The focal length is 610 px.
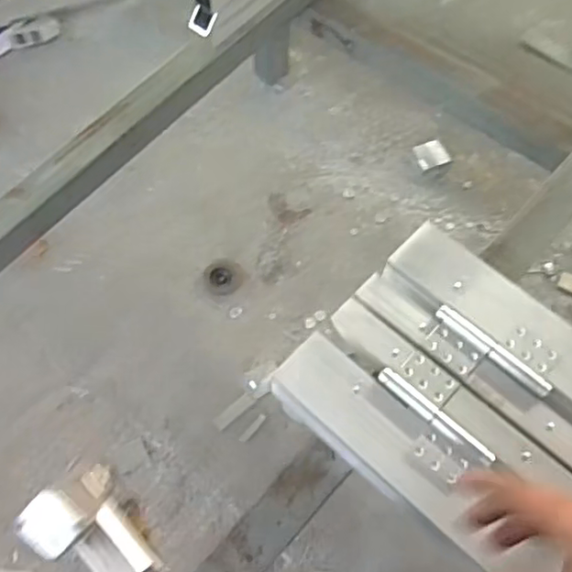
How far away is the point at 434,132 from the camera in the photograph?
6.058ft

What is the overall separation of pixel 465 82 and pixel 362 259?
48.7 cm

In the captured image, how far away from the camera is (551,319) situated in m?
0.968

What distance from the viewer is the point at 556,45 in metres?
1.997

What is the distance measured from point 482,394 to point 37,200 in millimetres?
907

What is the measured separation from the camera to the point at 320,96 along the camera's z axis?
194.0 centimetres

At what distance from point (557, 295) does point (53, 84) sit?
5.349 ft

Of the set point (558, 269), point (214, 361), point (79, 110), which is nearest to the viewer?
point (214, 361)

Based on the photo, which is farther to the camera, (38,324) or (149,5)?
(149,5)

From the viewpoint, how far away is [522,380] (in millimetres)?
922

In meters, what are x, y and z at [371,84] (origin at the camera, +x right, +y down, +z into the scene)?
(0.258, -0.611, 1.906)

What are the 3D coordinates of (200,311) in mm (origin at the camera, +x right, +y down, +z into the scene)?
(-219, 65, 1539)

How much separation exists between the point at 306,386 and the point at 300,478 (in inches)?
5.77

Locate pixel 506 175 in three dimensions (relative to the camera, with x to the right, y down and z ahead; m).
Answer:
(0.615, -0.308, 1.778)

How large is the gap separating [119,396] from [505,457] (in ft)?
2.955

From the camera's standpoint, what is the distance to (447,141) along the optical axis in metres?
1.833

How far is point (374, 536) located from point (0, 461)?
0.862m

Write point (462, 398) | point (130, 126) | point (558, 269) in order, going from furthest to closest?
point (558, 269) > point (130, 126) > point (462, 398)

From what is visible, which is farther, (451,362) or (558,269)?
(558,269)

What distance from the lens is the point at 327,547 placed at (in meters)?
1.296

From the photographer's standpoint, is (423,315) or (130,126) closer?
(423,315)

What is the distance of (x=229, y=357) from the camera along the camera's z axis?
1476mm

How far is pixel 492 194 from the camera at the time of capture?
1744mm
